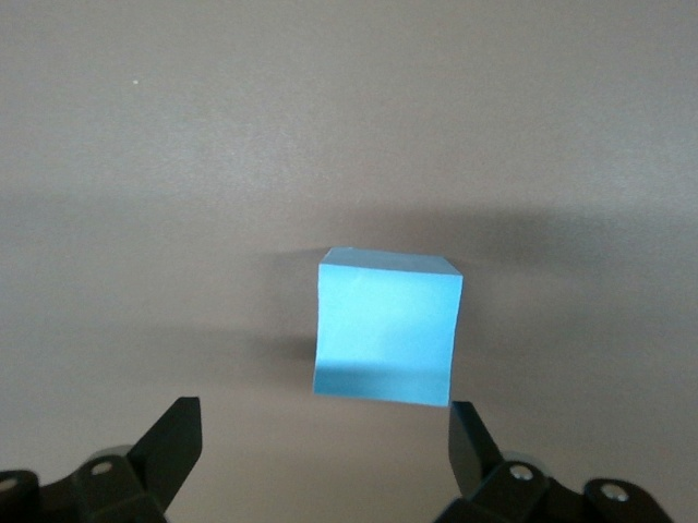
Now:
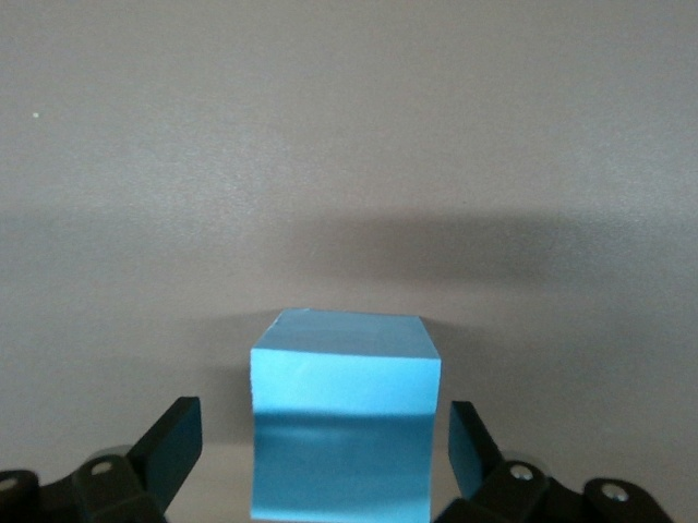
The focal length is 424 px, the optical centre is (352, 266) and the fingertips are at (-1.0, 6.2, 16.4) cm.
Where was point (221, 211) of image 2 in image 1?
[284, 165]
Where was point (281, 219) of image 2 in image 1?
[333, 173]
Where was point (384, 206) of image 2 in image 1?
[417, 164]
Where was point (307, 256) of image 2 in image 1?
[352, 204]
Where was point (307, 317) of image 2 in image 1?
[353, 251]
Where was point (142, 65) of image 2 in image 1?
[222, 42]
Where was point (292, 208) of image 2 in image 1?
[342, 164]
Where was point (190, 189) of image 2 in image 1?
[259, 146]
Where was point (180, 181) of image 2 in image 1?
[251, 139]
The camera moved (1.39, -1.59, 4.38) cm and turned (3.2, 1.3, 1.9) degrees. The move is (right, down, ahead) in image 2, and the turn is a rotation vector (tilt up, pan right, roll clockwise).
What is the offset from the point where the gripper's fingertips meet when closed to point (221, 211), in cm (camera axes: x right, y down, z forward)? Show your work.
Same point in image 1: (284, 165)
Lens distortion: small
Corrected for the turn = (284, 165) rotated by (-3.2, -1.3, -1.9) degrees = (272, 192)
Shift in x = 272 - 221 = 51 px
Pixels from centre = 272 - 352 = -80 px
Depth = (focal length * move right - pixels from centre * move ahead) / shift = (424 * 1.39 - (-80) * 4.38) / 51 = (589.36 - (-350.4)) / 51 = 939.76 / 51 = 18.4 cm
Right of the camera = (x - centre x) * depth / focal length = (221 - 352) * 18.4 / 424 = -5.7 cm
Down from the camera = (y - centre y) * depth / focal length = (211 - 266) * 18.4 / 424 = -2.4 cm
From the fingertips = (right, down, depth) - fingertips = (-5.7, -2.4, 18.4) - (-1.0, 6.2, 16.4) = (-4.7, -8.6, 2.0) cm
Between the fingers? no
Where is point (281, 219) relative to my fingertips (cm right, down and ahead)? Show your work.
Same point in image 1: (333, 173)
Lens distortion: small
Corrected for the turn = (333, 173) rotated by (-3.2, -1.3, -1.9) degrees = (321, 198)
Shift in x = 321 - 281 = 40 px
Pixels from centre = 321 - 352 = -31 px
Depth = (focal length * move right - pixels from centre * move ahead) / shift = (424 * 1.39 - (-31) * 4.38) / 40 = (589.36 - (-135.78)) / 40 = 725.14 / 40 = 18.1 cm
Right of the camera = (x - centre x) * depth / focal length = (281 - 352) * 18.1 / 424 = -3.0 cm
Down from the camera = (y - centre y) * depth / focal length = (219 - 266) * 18.1 / 424 = -2.0 cm
From the fingertips = (right, down, depth) - fingertips = (-3.0, -2.0, 18.1) - (-1.0, 6.2, 16.4) = (-2.0, -8.2, 1.7) cm
Between the fingers? no
